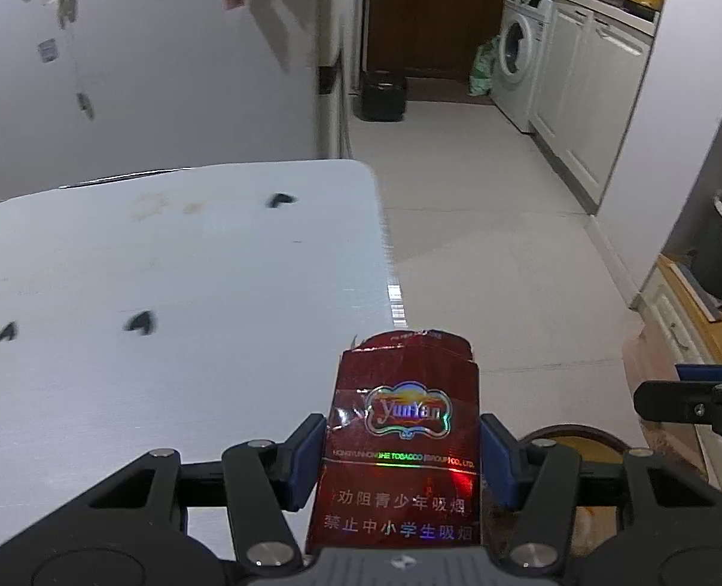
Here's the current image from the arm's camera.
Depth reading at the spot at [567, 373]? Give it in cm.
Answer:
roughly 119.8 cm
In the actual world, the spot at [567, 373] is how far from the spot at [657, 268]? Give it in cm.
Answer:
roughly 49.1 cm
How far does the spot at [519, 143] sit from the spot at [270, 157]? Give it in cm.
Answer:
roughly 170.8 cm
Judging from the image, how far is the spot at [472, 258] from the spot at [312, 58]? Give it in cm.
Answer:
roughly 92.3 cm
